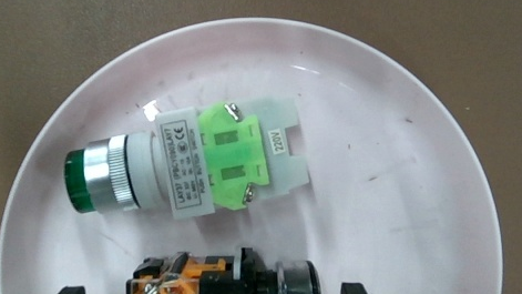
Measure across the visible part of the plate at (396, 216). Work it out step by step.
Actual span ≈ 18.0 cm
Edges: (7, 206), (493, 206)
Span in pixels = 493 - 7 = 486 px
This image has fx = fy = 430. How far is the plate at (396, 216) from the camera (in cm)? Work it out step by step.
Distance = focal length · actual span / span in pixels = 430 · 18.0 / 486 = 15.9 cm
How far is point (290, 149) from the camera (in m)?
0.173
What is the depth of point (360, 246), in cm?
17.5
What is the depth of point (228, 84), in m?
0.171
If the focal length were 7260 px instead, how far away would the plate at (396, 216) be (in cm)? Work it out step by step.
Distance = focal length · actual span / span in pixels = 7260 · 18.0 / 486 = 268.9 cm
